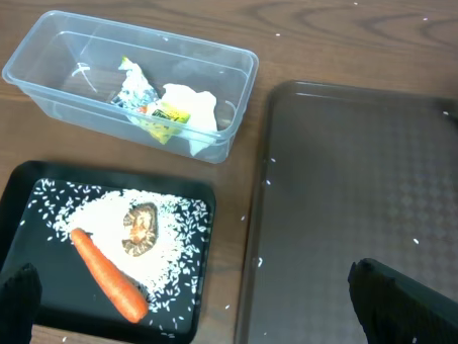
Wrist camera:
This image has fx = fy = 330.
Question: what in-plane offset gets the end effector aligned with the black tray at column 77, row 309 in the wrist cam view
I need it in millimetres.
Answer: left 139 and down 252

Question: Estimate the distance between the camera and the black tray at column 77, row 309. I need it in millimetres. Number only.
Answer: 383

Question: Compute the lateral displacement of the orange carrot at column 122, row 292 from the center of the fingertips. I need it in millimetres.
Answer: left 81

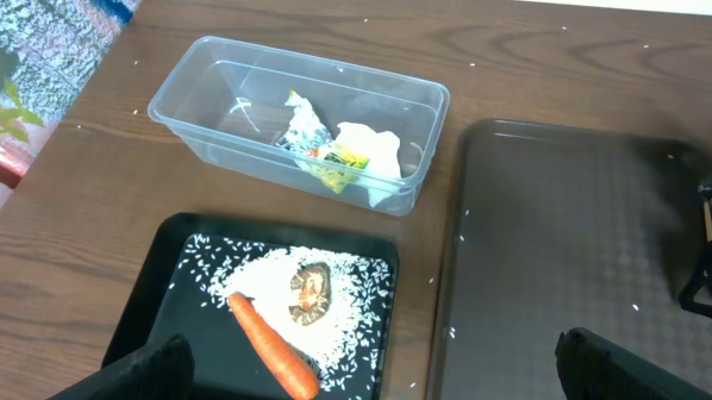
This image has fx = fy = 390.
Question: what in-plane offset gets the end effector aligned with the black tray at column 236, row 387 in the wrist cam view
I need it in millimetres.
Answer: left 138 and down 251

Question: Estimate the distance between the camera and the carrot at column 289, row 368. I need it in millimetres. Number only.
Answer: 365

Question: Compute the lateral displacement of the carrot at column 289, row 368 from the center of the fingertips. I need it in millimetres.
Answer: left 81

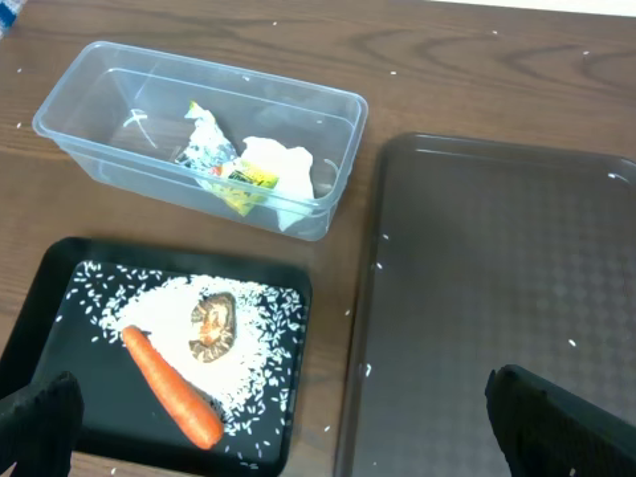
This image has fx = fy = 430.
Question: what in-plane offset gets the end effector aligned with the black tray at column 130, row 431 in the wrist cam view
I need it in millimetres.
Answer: left 139 and down 252

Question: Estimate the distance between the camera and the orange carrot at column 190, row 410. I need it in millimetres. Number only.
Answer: 366

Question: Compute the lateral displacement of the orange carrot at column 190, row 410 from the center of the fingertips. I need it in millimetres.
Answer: left 81

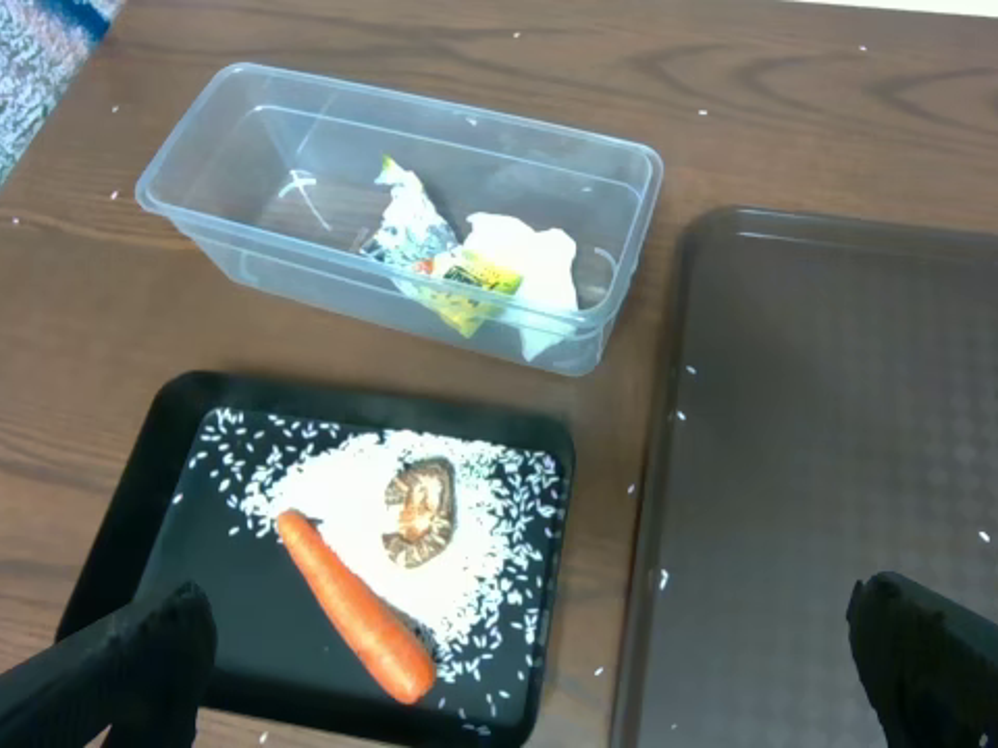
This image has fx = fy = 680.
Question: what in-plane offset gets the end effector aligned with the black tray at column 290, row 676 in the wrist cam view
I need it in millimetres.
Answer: left 139 and down 252

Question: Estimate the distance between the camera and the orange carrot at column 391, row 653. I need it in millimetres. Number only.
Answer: 363

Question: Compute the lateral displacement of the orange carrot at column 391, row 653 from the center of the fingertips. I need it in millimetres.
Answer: left 76

